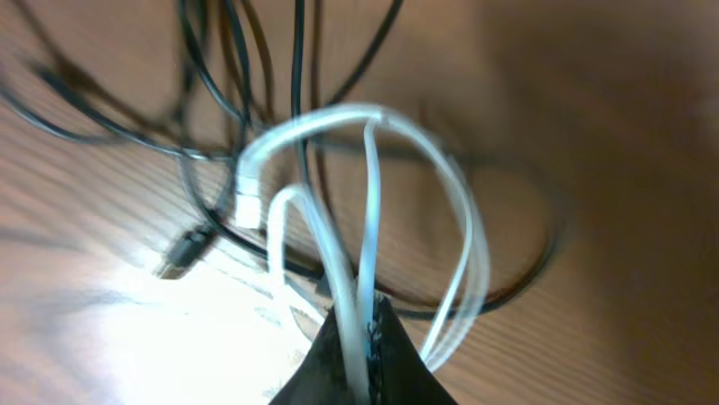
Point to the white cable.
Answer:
(369, 225)

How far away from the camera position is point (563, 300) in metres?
0.198

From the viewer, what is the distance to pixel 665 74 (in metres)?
0.193

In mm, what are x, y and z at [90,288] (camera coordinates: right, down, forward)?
(-141, 46, 191)

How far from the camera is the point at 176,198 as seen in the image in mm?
190

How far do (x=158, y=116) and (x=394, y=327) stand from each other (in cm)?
17.0

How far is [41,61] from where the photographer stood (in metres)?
0.184

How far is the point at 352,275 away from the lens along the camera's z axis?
0.192m

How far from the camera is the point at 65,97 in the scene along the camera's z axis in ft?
0.607

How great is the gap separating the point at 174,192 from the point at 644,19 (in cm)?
26.3

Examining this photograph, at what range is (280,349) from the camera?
0.641ft

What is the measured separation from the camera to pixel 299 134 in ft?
0.620

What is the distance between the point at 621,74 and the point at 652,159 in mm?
48

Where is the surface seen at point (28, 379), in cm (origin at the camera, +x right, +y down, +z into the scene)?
(-17.4, 9.5, 19.2)

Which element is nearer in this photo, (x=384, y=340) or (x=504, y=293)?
(x=384, y=340)

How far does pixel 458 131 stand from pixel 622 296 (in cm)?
12.9
